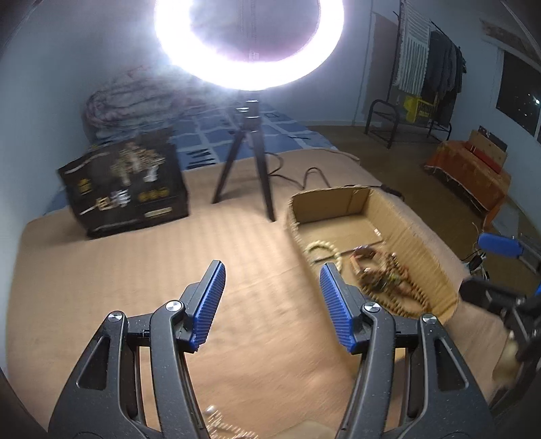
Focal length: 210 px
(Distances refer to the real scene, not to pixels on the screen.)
direct distance the spot at pixel <209, 212>–the spot at pixel <381, 244> ... 12 inches
direct distance the spot at pixel <180, 313>–the spot at pixel <419, 167> ... 73 inches
direct distance the spot at pixel <269, 232>–the spot at pixel <375, 146> ... 65 inches
z offset the spot at pixel <419, 167> from the spot at pixel <381, 244> ... 41 inches
the spot at pixel <440, 165> range from camera ... 46 inches
farther from lens, the spot at pixel <269, 232> or the spot at pixel <375, 146> ... the spot at pixel <375, 146>
camera range to the spot at pixel <180, 313> ... 3 inches
camera-to-spot at pixel <209, 212> distance ... 15 inches
